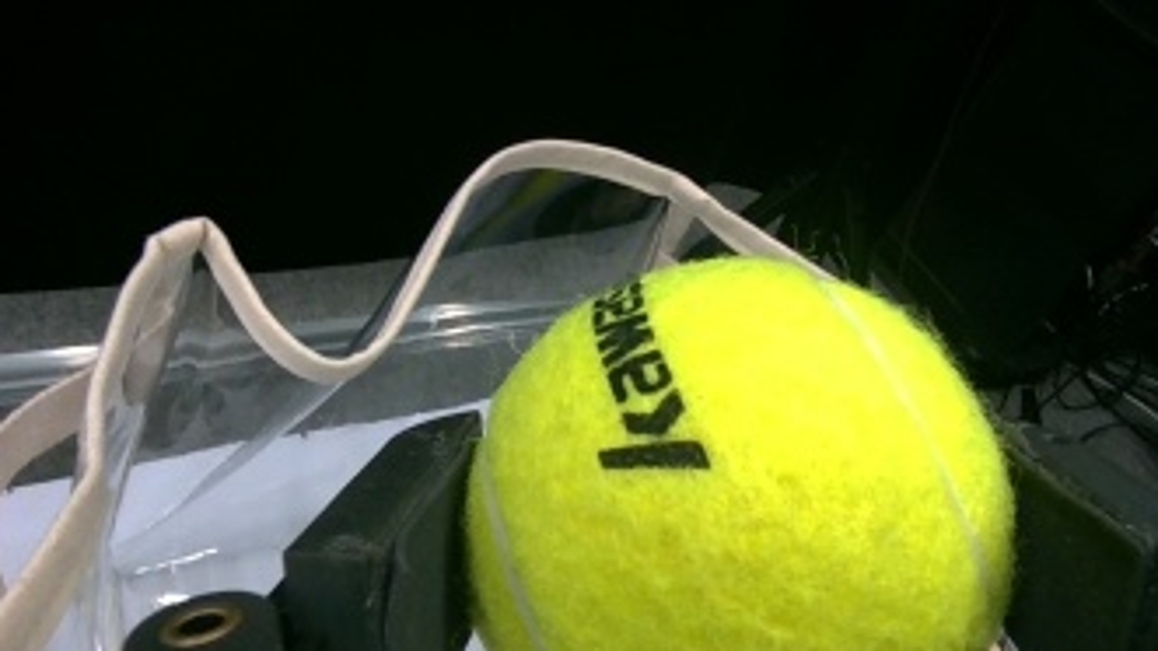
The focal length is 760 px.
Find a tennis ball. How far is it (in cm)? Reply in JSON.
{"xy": [739, 516], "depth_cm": 6.9}
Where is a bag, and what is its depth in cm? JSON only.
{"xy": [596, 208], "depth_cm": 28.1}
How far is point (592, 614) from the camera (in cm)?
7.3
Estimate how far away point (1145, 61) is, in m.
0.943
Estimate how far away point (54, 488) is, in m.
0.354
